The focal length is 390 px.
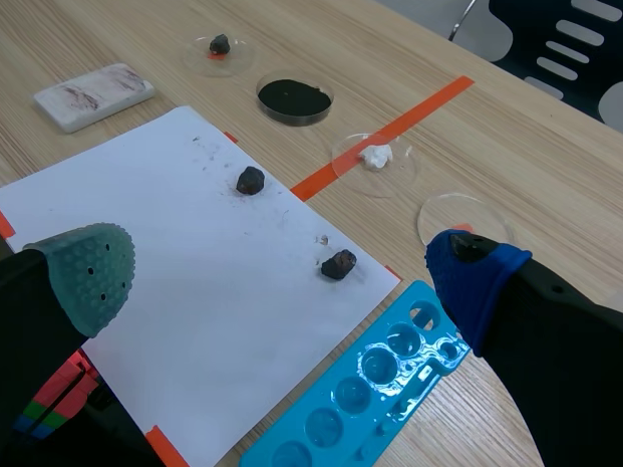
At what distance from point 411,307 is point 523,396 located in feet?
0.515

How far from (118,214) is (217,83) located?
20.6 cm

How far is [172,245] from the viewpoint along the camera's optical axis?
32.8 centimetres

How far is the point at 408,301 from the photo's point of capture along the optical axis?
23.8 centimetres

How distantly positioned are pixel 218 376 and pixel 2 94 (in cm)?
38.1

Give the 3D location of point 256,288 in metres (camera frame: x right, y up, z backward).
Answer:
(-0.044, -0.044, -0.313)

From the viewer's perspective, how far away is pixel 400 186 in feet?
1.290

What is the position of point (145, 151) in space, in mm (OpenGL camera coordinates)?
(-162, 81, -386)

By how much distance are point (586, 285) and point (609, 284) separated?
0.96 inches

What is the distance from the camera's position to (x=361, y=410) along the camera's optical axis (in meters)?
0.201

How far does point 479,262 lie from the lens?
3.69 inches

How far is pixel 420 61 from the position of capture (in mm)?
532

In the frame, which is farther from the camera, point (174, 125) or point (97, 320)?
point (174, 125)

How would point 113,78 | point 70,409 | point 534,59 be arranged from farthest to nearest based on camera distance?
1. point 534,59
2. point 113,78
3. point 70,409

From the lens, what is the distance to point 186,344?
0.282m

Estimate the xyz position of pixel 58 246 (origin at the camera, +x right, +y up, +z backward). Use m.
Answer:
(-0.057, -0.003, -0.088)

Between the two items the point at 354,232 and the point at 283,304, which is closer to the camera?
the point at 283,304

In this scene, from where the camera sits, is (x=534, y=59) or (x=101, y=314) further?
(x=534, y=59)

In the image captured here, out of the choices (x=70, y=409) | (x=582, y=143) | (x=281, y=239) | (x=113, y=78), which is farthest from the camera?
(x=582, y=143)

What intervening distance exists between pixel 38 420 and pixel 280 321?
161mm

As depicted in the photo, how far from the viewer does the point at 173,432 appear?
249mm

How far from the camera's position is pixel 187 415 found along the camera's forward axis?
25.6 centimetres

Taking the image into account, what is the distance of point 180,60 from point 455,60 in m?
0.371
